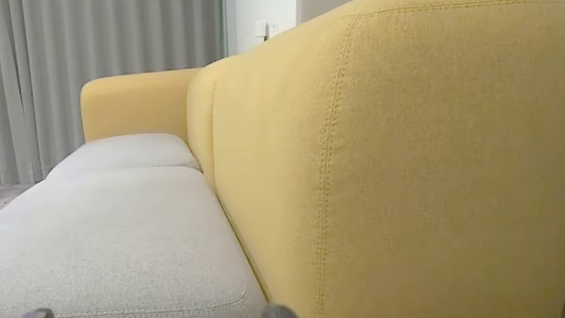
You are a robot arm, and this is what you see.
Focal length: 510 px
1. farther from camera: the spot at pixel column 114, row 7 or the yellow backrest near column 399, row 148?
the spot at pixel column 114, row 7
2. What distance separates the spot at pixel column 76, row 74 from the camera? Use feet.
~11.7 ft
